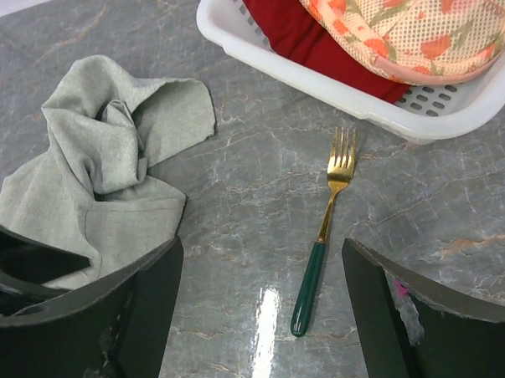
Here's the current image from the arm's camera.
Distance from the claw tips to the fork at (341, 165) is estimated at 0.187 meters.
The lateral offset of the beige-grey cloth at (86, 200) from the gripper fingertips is 0.219 meters to the left.
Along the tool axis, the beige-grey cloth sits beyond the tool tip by 0.183 meters.
